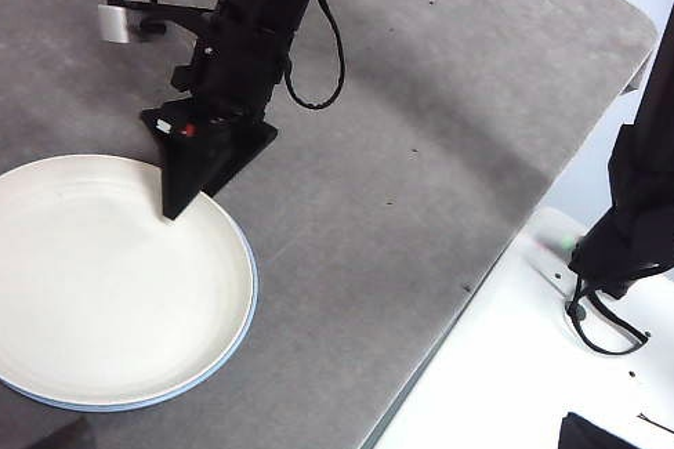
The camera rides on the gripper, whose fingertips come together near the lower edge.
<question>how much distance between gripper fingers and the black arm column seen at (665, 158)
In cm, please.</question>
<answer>44cm</answer>
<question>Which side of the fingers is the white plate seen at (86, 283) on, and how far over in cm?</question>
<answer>left 18cm</answer>
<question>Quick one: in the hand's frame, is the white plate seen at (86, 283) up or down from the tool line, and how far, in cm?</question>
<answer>down 9cm</answer>
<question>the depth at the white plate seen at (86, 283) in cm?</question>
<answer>46cm</answer>
